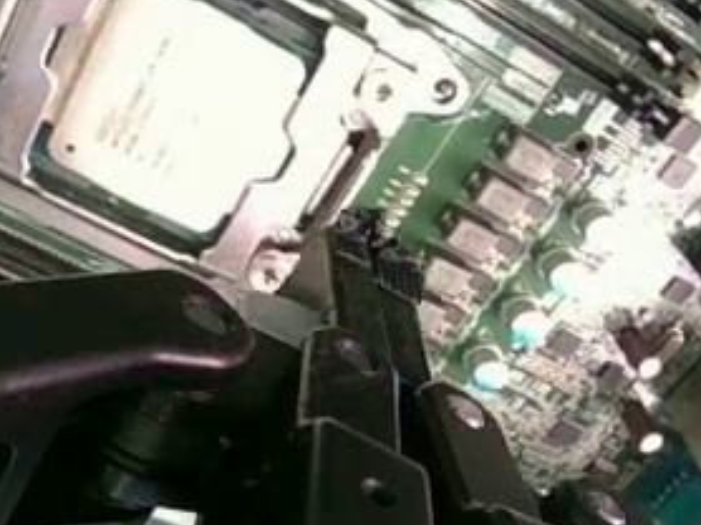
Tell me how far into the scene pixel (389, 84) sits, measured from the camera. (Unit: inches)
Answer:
7.9
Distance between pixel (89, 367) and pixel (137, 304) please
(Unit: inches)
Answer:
0.6
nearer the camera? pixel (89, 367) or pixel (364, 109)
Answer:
pixel (89, 367)
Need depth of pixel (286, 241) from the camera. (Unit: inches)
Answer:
8.5
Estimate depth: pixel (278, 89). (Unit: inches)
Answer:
7.8
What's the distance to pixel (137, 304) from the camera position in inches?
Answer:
4.2
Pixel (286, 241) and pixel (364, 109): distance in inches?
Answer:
1.3
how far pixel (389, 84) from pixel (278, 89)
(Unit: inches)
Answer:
0.9
